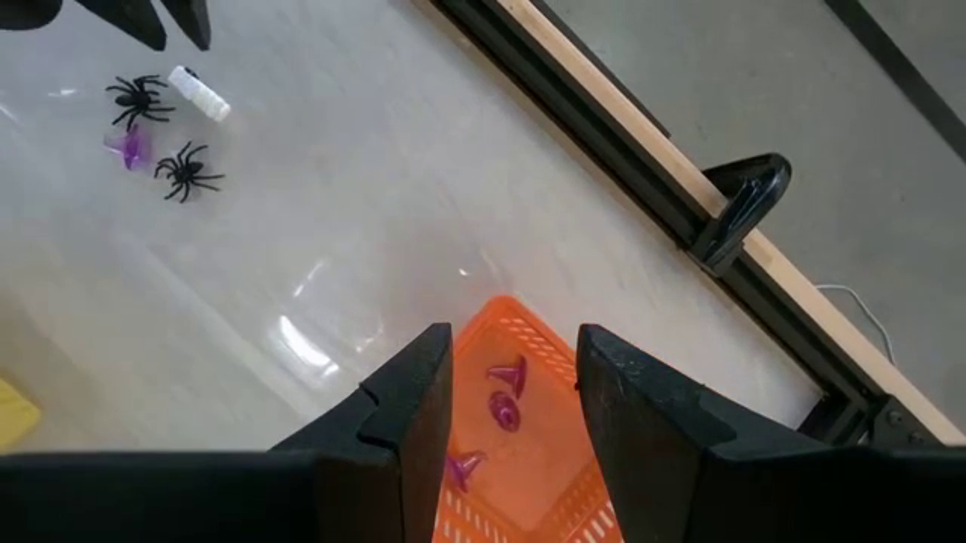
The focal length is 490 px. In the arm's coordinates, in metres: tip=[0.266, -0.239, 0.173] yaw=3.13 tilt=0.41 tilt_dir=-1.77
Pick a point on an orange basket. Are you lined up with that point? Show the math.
Orange basket: pixel (535, 498)
Spot straight below the gripper: (480, 318)
Error right in the image ≈ 0.036 m
Error up in the image ≈ -0.108 m
Image right, in the arm's axes = (cos(yaw), sin(yaw)) = (cos(3.13), sin(3.13)) = (-1.000, 0.012)
Image up, in the arm's axes = (-sin(yaw), cos(yaw)) = (-0.012, -1.000)
Move = error right × image right + error up × image up = 0.036 × (-1.000, 0.012) + (-0.108) × (-0.012, -1.000) = (-0.035, 0.108) m
Goal = tip + move = (0.266, -0.239) + (-0.035, 0.108) = (0.231, -0.131) m
Length of the move = √((-0.035)² + 0.108²) = 0.114 m
Lined up (within 0.02 m)? 0.114 ≥ 0.02, so no
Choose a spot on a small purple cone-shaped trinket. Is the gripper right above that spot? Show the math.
Small purple cone-shaped trinket: pixel (510, 374)
Spot straight below the gripper: (480, 318)
Error right in the image ≈ 0.021 m
Error up in the image ≈ -0.035 m
Image right, in the arm's axes = (cos(yaw), sin(yaw)) = (cos(3.13), sin(3.13)) = (-1.000, 0.012)
Image up, in the arm's axes = (-sin(yaw), cos(yaw)) = (-0.012, -1.000)
Move = error right × image right + error up × image up = 0.021 × (-1.000, 0.012) + (-0.035) × (-0.012, -1.000) = (-0.021, 0.035) m
Goal = tip + move = (0.266, -0.239) + (-0.021, 0.035) = (0.245, -0.204) m
Length of the move = √((-0.021)² + 0.035²) = 0.041 m
Lined up (within 0.02 m)? 0.041 ≥ 0.02, so no
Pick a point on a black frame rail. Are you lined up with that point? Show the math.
Black frame rail: pixel (856, 408)
Spot straight below the gripper: (480, 318)
Error right in the image ≈ 0.235 m
Error up in the image ≈ -0.058 m
Image right, in the arm's axes = (cos(yaw), sin(yaw)) = (cos(3.13), sin(3.13)) = (-1.000, 0.012)
Image up, in the arm's axes = (-sin(yaw), cos(yaw)) = (-0.012, -1.000)
Move = error right × image right + error up × image up = 0.235 × (-1.000, 0.012) + (-0.058) × (-0.012, -1.000) = (-0.234, 0.061) m
Goal = tip + move = (0.266, -0.239) + (-0.234, 0.061) = (0.032, -0.178) m
Length of the move = √((-0.234)² + 0.061²) = 0.242 m
Lined up (within 0.02 m)? 0.242 ≥ 0.02, so no
